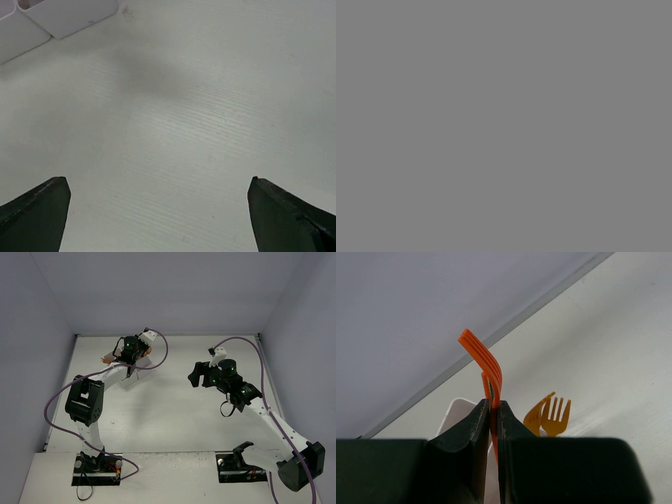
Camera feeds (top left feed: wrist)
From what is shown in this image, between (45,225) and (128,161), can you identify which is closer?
(45,225)

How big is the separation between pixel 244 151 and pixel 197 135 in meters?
0.05

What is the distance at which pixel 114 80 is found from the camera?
41.8cm

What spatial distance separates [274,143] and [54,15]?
0.28 m

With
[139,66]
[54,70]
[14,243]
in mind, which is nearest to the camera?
[14,243]

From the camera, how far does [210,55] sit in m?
0.39

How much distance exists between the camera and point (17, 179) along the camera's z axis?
42.0 centimetres

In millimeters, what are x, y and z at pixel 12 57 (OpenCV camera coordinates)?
(-205, -90, 465)

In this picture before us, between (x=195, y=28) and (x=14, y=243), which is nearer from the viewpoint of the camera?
(x=14, y=243)

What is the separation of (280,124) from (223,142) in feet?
0.19

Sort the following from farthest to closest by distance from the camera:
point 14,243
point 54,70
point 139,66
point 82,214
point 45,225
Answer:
point 54,70 > point 139,66 > point 82,214 > point 45,225 > point 14,243

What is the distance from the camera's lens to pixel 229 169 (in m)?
0.36

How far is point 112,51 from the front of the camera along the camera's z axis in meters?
0.43

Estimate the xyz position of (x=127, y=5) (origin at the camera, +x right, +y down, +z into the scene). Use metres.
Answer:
(-0.050, -0.147, 0.439)

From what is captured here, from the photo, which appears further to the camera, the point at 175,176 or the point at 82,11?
the point at 82,11

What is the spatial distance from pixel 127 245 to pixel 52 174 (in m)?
0.12

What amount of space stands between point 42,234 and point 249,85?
0.30 metres

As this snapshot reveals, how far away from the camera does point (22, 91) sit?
45.1 cm

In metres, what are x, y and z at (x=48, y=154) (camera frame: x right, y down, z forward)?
(-0.141, 0.034, 0.416)

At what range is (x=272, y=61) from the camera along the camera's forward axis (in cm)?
37.1

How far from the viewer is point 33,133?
43.0 cm

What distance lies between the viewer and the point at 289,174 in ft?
1.11

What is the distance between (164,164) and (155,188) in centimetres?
2.6
